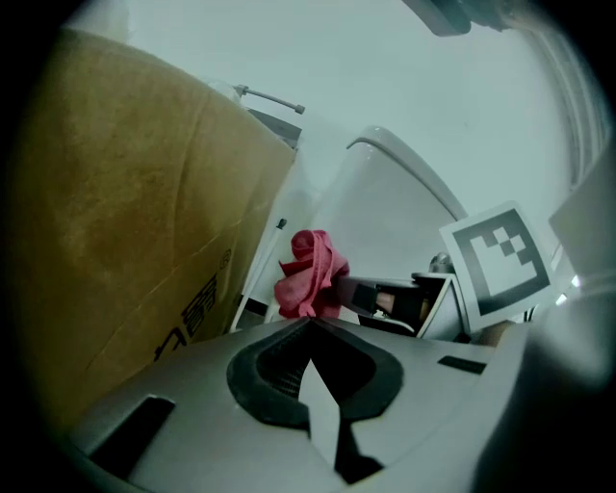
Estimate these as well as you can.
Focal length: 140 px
<question>From where this photo was taken, how far away is point [306, 222], in cm?</question>
<answer>41.4 centimetres</answer>
<question>From where this photo was taken, how far away is point [292, 221], in cm?</question>
<answer>41.3 centimetres</answer>
<question>From where this photo was taken, how far away is point [372, 227], in cm?</question>
<answer>19.2 centimetres</answer>
<question>From where this photo was taken, how far away is point [243, 291], in cm?</question>
<answer>47.6 centimetres</answer>
<question>From where this photo was taken, how far away is point [218, 283], in cm?</question>
<answer>20.8 centimetres</answer>
<question>From where this photo was taken, how far away is point [258, 290], in cm?</question>
<answer>54.4 centimetres</answer>
<question>Please tell me the depth of point [321, 209] as seen from the camera. Answer in cm.</question>
<answer>20.2 centimetres</answer>
<question>dist point [218, 283] to point [243, 291], in cm?</question>
<answer>29.8 centimetres</answer>
